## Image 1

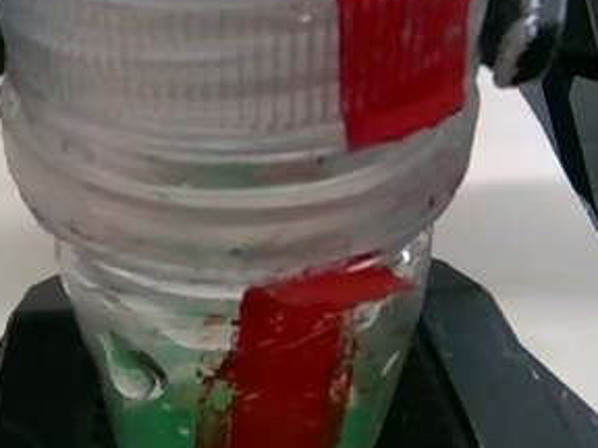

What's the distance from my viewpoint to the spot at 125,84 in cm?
5.1
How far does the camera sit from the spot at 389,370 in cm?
6.7
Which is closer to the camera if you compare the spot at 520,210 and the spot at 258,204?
spot at 258,204
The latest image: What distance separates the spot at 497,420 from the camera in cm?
6.4
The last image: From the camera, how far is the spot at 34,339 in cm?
6.6
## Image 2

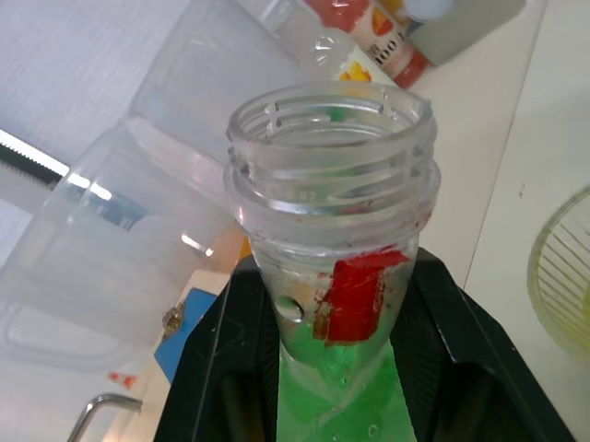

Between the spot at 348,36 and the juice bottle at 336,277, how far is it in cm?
42.7
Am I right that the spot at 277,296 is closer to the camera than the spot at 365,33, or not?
yes
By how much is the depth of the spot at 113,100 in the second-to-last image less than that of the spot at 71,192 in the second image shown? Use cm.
24.8
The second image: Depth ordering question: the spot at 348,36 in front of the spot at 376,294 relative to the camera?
no
